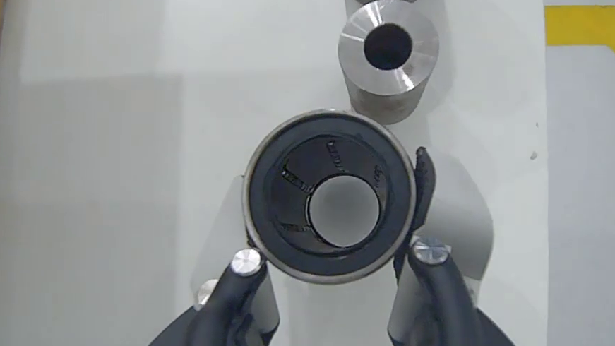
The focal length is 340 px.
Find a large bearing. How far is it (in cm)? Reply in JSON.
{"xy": [320, 151], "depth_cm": 11.4}
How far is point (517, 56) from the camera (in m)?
0.16
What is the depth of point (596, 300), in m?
0.69
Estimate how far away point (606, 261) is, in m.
0.69
